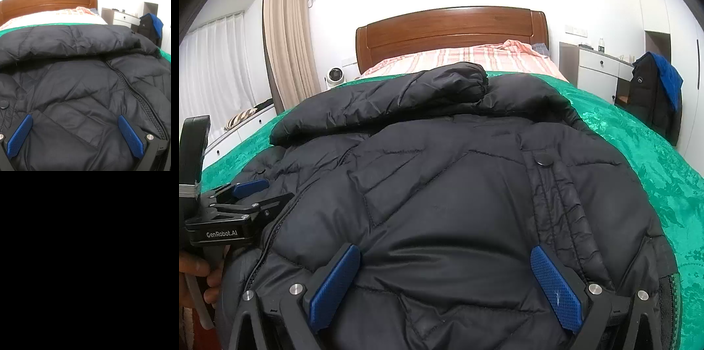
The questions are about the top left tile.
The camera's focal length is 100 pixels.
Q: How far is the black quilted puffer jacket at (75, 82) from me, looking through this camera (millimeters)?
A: That's 129 mm.
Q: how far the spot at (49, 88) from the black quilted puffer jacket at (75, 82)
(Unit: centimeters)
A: Approximately 3.4 cm.
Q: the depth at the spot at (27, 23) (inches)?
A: It's roughly 38.0 in from the lens.
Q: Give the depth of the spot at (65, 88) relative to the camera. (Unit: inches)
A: I'd estimate 4.7 in.
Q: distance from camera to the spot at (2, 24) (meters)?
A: It's 1.118 m away.
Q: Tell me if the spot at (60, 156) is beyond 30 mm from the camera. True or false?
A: True
